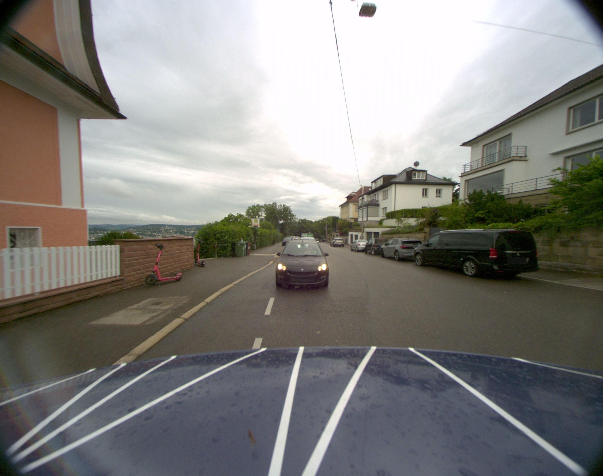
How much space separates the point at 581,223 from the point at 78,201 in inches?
710

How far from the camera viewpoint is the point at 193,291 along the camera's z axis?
6.35 metres

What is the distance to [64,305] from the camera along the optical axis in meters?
4.21

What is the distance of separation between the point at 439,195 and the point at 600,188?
34.1 meters

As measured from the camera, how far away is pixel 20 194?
513cm

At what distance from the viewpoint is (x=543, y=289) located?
23.0 ft

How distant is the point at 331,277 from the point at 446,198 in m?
38.6

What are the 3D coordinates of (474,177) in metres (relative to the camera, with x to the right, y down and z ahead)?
(15.82, -5.55, 19.43)

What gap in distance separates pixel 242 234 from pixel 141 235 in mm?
43583

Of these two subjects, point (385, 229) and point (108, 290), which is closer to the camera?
point (108, 290)

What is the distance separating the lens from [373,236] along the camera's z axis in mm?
31390

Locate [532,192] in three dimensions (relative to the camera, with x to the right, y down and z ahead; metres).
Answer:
(14.44, -2.80, 13.28)

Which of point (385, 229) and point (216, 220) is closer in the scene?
point (385, 229)

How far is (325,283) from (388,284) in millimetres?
2383

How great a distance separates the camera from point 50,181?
576 cm

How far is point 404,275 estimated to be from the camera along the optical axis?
929cm

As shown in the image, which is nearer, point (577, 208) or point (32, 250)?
point (32, 250)

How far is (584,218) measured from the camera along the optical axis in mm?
8430

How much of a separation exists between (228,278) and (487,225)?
15274 mm

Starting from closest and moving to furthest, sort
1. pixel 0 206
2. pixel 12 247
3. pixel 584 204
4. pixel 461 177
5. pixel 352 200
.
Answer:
pixel 0 206, pixel 12 247, pixel 584 204, pixel 461 177, pixel 352 200

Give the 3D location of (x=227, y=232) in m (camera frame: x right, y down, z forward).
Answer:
(-4.72, -0.32, 13.71)

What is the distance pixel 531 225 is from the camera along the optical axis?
1011 cm

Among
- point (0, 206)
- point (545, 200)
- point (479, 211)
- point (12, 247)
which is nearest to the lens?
point (0, 206)
